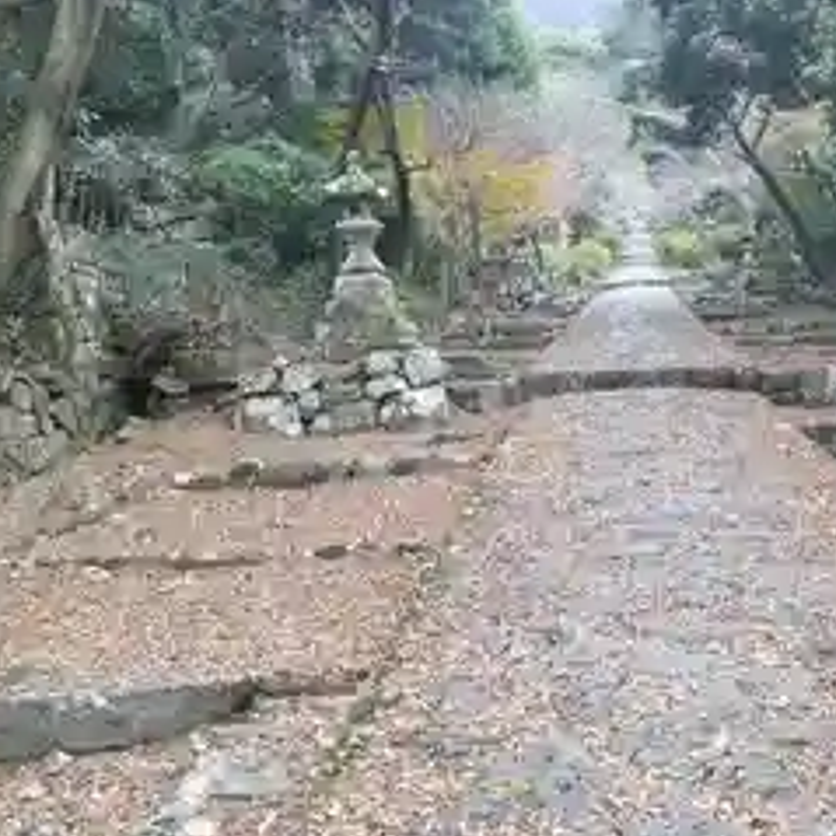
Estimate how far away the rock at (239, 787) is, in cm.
373.4
